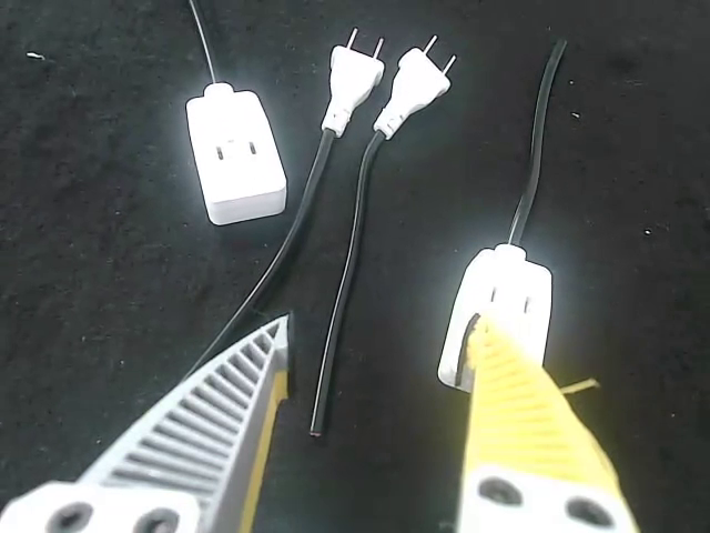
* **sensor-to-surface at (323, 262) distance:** 201 millimeters
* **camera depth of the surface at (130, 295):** 188 millimeters
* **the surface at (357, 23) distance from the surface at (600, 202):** 150 millimeters
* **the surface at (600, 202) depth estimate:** 232 millimeters
